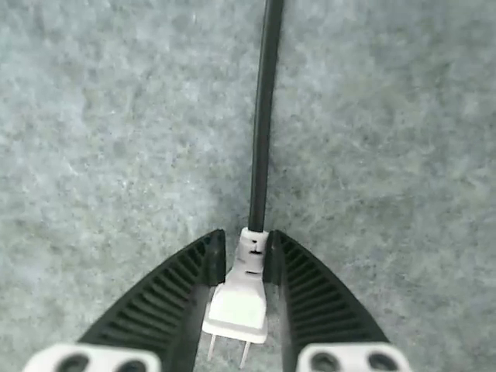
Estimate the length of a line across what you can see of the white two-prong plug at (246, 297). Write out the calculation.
Physical size ≈ 1.9 cm
Edges: (214, 291), (266, 302)
Apparent size = √((266 − 214)² + (302 − 291)²) = 53 px
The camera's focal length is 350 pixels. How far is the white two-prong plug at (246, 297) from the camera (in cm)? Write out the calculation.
Depth = focal length × physical size / apparent size = 350 × 1.9 / 53 = 12.5 cm
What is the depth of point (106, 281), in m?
0.133
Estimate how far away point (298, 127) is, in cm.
12.1
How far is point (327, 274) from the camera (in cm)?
10.2
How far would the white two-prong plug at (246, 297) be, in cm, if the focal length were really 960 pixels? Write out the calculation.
Depth = focal length × physical size / apparent size = 960 × 1.9 / 53 = 34.4 cm
